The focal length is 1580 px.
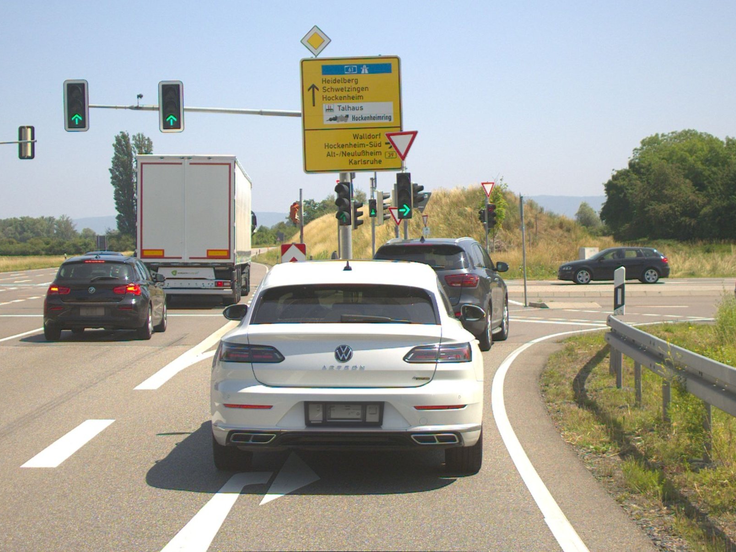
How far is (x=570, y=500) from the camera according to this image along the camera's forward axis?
9.59m

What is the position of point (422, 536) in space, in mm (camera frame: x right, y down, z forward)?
(291, 1381, 8434)

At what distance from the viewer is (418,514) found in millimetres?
9179

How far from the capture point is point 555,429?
1352 centimetres

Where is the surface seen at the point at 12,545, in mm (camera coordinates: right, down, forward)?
(-1849, 1392, 8171)

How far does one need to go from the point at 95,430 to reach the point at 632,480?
4.72 m

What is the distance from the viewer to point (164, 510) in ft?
30.4

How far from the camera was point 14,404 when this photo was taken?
50.9 feet

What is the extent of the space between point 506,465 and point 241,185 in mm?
29506

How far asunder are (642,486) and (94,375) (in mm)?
10078

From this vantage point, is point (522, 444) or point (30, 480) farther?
point (522, 444)

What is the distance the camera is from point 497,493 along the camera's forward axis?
32.6 feet

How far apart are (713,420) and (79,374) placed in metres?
9.82

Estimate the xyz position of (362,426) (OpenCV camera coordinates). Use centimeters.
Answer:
(-4, 90, 950)

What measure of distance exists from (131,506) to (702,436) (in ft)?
14.1

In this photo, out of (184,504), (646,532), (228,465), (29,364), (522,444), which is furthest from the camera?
(29,364)

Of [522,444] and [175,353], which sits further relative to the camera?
[175,353]

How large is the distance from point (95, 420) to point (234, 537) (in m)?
5.82

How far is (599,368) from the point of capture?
20288 mm

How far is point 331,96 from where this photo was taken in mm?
41454

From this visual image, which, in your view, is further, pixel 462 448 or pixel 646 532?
pixel 462 448

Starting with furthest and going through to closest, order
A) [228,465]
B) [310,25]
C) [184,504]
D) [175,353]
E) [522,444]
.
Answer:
[310,25]
[175,353]
[522,444]
[228,465]
[184,504]

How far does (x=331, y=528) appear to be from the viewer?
8706 millimetres
